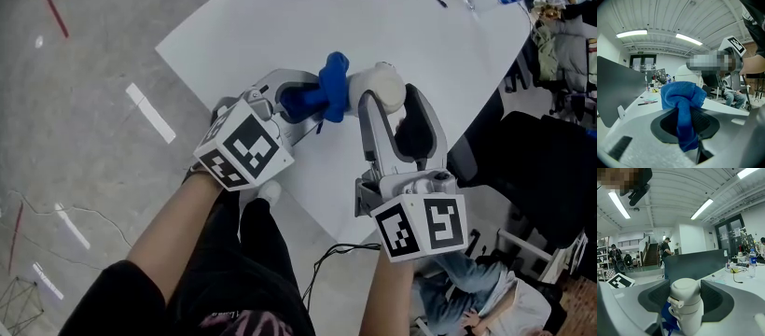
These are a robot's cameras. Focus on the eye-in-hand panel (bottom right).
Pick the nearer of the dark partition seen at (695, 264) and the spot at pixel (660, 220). the dark partition seen at (695, 264)
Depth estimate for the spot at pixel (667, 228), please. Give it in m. 3.3 m
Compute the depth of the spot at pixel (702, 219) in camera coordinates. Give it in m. 3.0 m
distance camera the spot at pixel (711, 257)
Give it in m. 0.5 m
